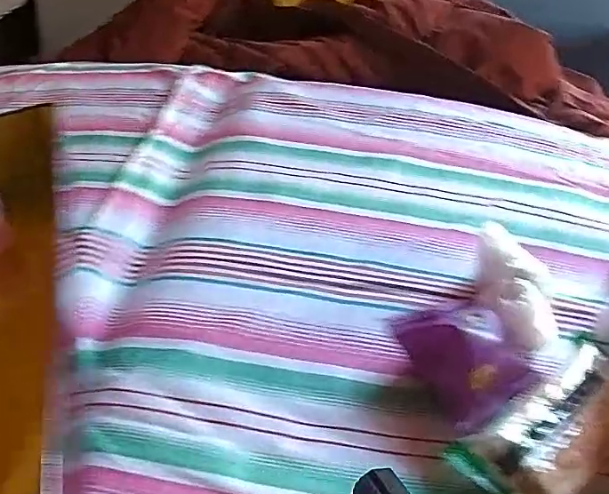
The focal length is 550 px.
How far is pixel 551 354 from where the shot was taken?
264 mm

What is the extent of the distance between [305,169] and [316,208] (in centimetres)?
4.0

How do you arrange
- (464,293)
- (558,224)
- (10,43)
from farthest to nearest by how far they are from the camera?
(10,43)
(558,224)
(464,293)

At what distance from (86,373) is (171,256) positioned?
8.4 cm

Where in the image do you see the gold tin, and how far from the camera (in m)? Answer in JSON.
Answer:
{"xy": [9, 479], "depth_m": 0.186}

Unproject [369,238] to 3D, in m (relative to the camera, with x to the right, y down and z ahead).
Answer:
(0.037, -0.005, 0.311)

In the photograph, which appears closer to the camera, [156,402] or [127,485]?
[127,485]

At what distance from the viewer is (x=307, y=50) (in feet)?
1.725

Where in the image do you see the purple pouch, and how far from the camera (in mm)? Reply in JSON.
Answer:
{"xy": [461, 363], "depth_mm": 222}

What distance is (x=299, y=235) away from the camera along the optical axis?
1.012ft

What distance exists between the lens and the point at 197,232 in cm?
30.4

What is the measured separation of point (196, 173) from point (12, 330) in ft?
0.532

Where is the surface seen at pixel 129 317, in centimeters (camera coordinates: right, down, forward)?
(-8.6, 3.5, 26.0)

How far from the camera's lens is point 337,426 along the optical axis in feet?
0.725

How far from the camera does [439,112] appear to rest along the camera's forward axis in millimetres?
433

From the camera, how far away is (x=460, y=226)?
0.329 m

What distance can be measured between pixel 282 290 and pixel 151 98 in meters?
0.234

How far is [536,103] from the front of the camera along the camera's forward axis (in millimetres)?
530

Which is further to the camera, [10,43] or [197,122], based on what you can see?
[10,43]
